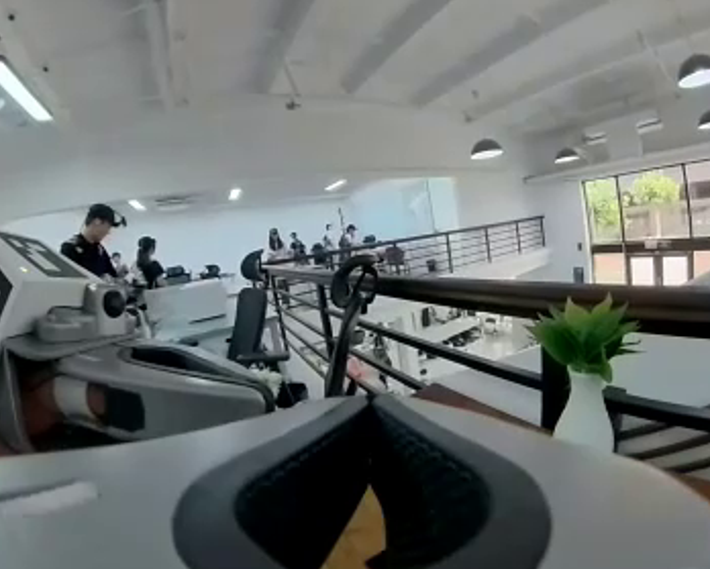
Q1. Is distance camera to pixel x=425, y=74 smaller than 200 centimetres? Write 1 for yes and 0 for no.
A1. 0

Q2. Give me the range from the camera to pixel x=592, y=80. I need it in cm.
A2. Depth: 382.1 centimetres.

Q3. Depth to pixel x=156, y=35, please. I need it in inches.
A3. The camera is 83.6 inches from pixel x=156, y=35.

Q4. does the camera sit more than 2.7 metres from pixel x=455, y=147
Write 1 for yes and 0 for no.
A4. 1

